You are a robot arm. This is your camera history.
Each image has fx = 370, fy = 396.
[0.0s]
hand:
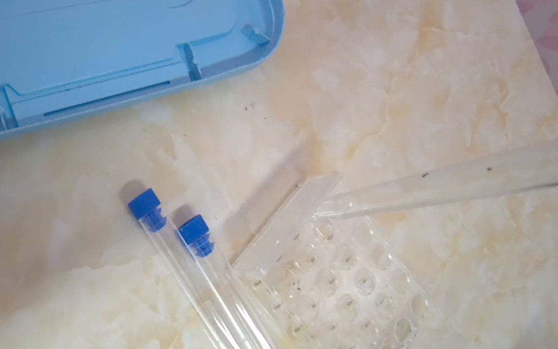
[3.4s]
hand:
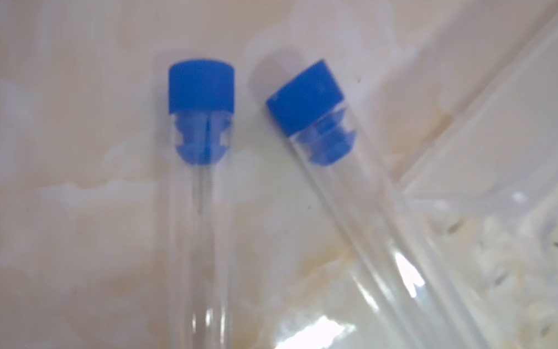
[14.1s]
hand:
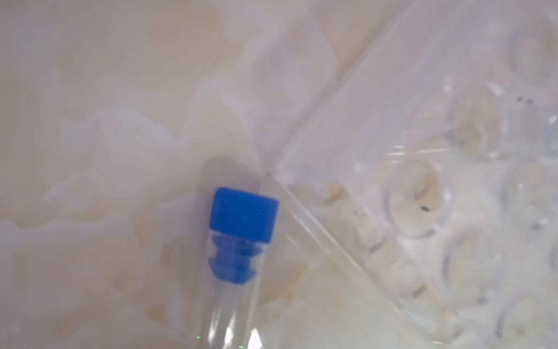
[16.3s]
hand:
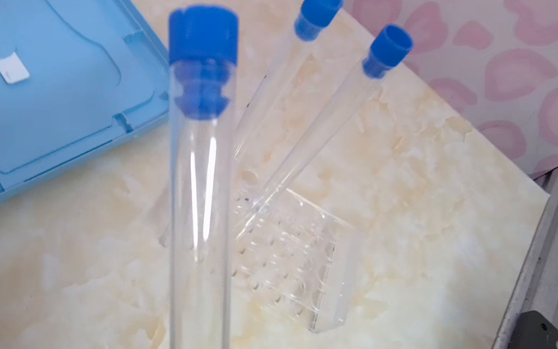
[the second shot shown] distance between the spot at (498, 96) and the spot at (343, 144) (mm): 45
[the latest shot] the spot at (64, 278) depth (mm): 217
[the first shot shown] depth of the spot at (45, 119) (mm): 171
